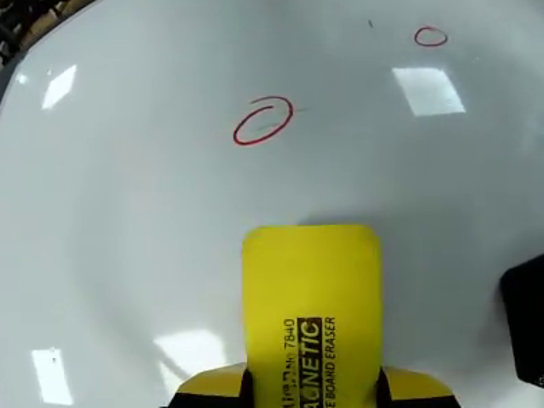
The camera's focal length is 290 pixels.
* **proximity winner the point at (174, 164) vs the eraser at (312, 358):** The eraser at (312, 358)
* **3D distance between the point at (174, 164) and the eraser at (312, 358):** 13.5 cm
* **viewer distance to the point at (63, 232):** 17.3 cm
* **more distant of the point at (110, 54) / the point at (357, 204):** The point at (110, 54)
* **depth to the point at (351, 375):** 8.3 cm
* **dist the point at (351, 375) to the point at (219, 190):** 11.5 cm
